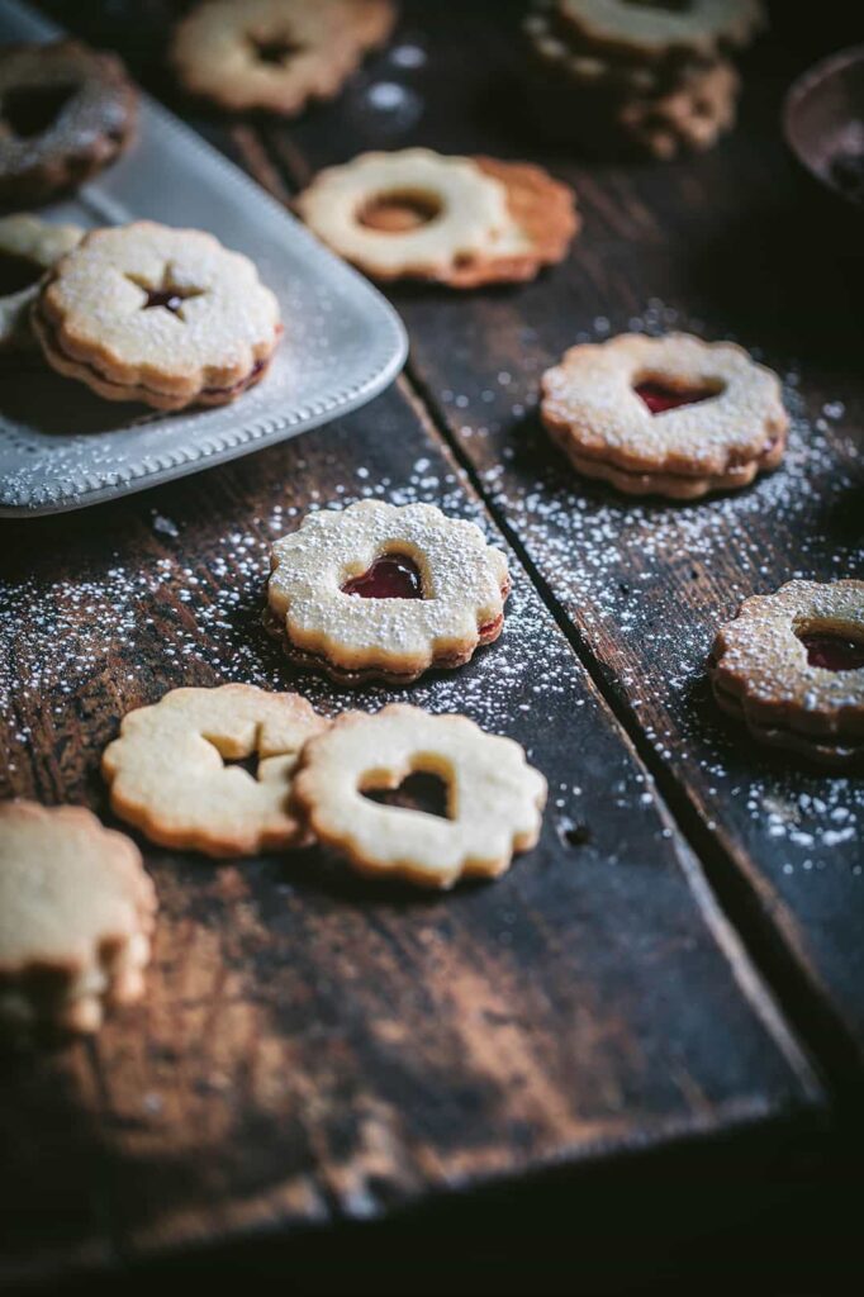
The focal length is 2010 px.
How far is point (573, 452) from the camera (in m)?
0.502
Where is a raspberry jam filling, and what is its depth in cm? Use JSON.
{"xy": [388, 580], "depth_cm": 46.5}
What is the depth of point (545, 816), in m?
0.425
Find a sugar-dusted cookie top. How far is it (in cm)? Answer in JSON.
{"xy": [389, 602], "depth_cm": 45.1}
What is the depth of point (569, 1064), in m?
0.387
